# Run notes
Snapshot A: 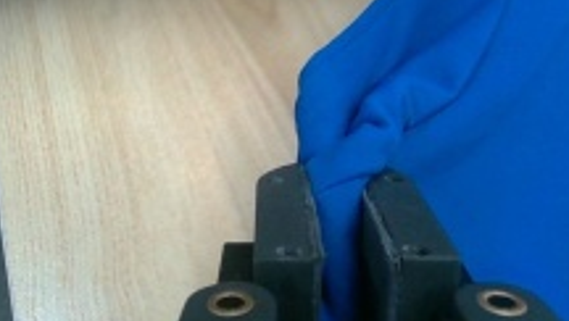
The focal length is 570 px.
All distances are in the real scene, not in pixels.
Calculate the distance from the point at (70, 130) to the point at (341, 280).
about 0.120 m

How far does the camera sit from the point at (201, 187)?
about 0.162 m

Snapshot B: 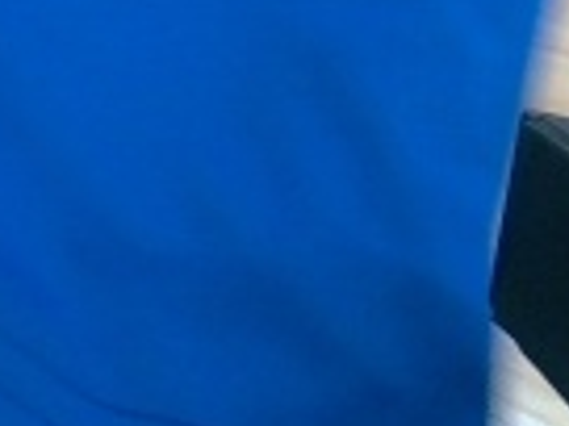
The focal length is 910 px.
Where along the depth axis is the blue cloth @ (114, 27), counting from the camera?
about 0.156 m

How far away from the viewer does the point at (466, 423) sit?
about 0.122 m

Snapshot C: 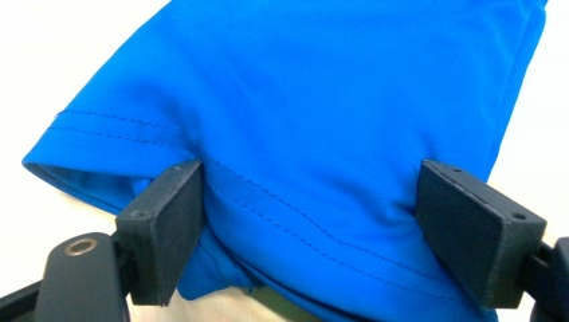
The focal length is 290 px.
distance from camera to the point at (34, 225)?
about 0.116 m

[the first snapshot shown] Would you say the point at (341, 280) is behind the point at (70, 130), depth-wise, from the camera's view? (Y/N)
N

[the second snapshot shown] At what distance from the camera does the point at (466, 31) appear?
about 0.167 m

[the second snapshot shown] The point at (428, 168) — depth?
about 0.152 m

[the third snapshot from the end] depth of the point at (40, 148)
about 0.176 m

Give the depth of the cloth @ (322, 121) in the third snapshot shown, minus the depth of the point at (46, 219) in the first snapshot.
-0.053 m

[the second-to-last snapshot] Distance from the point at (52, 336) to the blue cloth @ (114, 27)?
about 0.062 m

